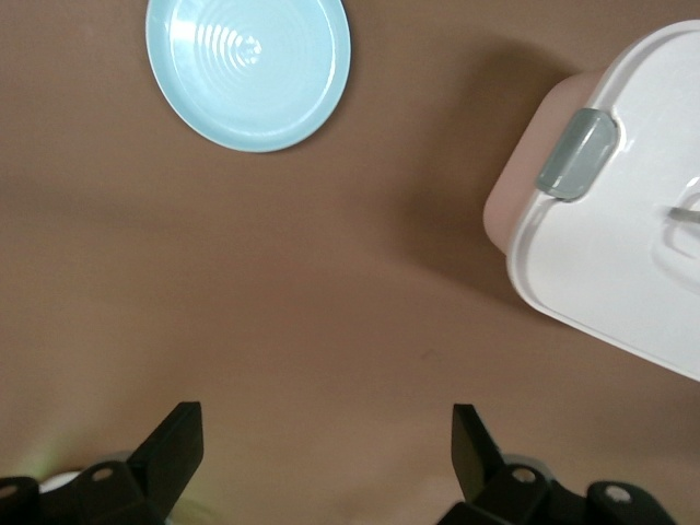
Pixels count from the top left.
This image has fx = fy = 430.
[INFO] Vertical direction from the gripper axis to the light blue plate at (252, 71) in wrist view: up
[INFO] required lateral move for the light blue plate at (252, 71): left
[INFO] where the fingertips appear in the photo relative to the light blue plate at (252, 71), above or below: below
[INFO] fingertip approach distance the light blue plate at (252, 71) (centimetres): 26.3
